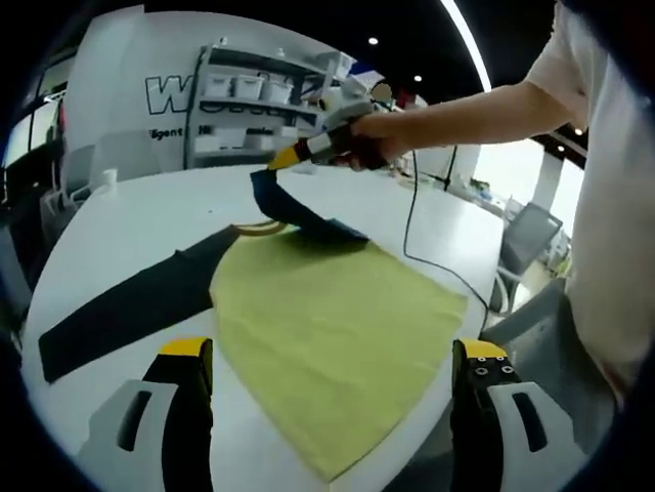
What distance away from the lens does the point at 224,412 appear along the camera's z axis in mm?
134

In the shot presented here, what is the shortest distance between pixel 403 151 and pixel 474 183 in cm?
399.7

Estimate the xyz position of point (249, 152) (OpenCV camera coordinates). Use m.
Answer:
(-0.893, -1.008, 2.074)

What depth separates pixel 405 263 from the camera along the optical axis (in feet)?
1.423

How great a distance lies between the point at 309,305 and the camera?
283 mm

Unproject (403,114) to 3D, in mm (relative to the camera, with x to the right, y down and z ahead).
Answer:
(107, -197, 271)

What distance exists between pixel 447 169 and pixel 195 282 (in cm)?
237.4

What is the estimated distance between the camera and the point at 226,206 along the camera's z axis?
20.36 inches

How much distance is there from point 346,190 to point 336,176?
29.1cm

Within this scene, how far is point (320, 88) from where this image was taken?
8.536 feet

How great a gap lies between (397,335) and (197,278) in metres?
0.293

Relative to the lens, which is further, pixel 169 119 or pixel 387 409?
pixel 169 119

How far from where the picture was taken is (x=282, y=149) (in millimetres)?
2265

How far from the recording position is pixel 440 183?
77.16 inches

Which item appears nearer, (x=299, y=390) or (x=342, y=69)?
(x=299, y=390)

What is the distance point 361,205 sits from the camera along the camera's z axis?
744mm

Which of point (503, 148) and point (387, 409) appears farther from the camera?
point (503, 148)
